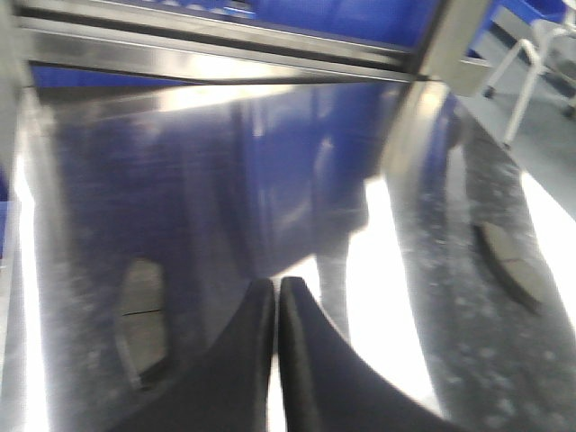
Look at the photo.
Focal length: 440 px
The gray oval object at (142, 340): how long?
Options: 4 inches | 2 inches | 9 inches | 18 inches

4 inches

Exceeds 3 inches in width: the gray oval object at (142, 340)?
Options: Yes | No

No

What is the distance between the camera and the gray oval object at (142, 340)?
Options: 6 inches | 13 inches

13 inches

